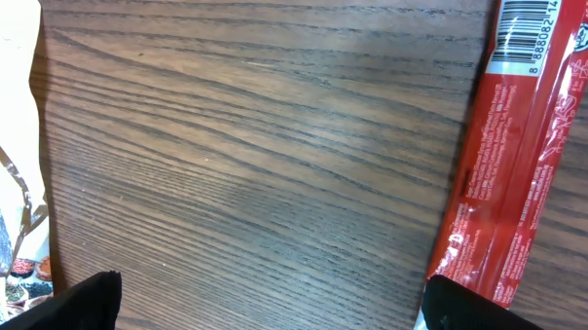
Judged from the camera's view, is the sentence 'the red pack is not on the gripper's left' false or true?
true

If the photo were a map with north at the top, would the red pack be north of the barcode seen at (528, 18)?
no

